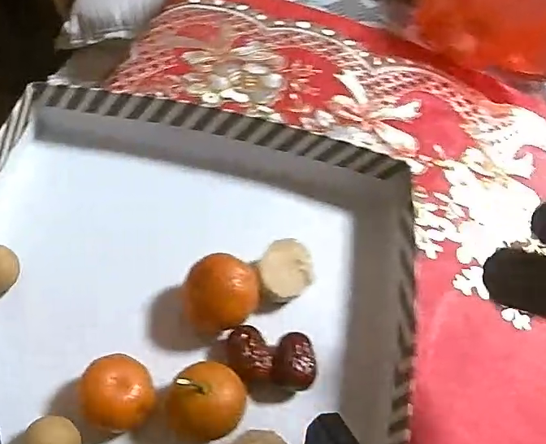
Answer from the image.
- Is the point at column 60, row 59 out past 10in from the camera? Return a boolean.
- True
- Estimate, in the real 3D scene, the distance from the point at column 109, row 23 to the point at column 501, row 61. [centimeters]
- 55.2cm.
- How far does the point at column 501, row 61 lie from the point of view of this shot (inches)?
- 16.7in.
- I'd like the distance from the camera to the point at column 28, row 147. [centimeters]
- 27.0cm.
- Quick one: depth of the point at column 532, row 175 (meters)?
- 0.366m.
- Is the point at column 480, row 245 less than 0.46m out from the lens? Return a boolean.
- True
